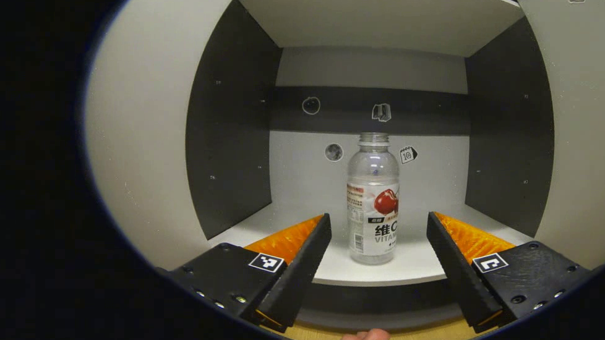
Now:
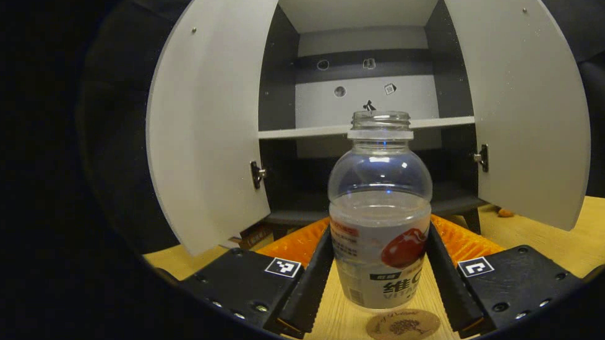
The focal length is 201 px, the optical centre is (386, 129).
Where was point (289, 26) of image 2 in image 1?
[263, 35]
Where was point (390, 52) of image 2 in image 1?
[416, 96]
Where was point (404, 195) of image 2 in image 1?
moved
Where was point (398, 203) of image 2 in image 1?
moved
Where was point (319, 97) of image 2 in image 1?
[304, 156]
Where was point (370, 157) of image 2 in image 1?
moved
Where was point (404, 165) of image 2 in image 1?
moved
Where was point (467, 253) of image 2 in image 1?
on the gripper
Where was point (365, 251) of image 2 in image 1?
moved
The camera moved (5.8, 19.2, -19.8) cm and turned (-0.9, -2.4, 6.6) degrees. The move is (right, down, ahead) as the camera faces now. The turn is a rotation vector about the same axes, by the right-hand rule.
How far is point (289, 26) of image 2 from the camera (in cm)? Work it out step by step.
Match in image 1: (263, 35)
Lens distortion: too large to triangulate
Depth by eye ≈ 50.0 cm
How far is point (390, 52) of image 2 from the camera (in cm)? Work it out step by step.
Match in image 1: (416, 96)
Lens distortion: too large to triangulate
Depth by eye ≈ 62.3 cm
